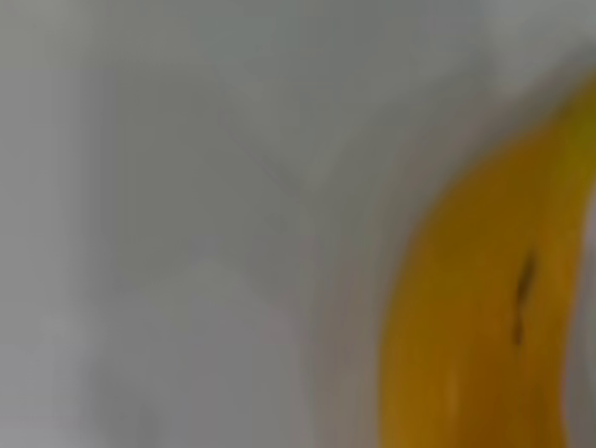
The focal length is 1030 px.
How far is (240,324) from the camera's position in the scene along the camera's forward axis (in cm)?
18.5

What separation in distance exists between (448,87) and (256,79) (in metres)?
0.036

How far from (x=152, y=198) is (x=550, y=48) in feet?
0.257

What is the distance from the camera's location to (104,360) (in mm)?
180

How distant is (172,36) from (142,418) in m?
0.067

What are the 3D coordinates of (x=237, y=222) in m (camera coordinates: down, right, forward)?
(0.000, -0.011, 0.182)

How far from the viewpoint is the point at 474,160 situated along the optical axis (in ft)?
0.628

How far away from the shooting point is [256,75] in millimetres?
180

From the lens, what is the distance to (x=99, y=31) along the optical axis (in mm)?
173

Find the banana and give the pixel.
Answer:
[486,394]

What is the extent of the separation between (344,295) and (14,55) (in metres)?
0.071

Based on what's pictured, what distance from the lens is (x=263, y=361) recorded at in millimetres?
186

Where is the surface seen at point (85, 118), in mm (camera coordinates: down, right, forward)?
(-18, -36, 174)

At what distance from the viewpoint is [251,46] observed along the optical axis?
17.9cm

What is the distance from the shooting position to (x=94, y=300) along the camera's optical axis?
17.8 centimetres
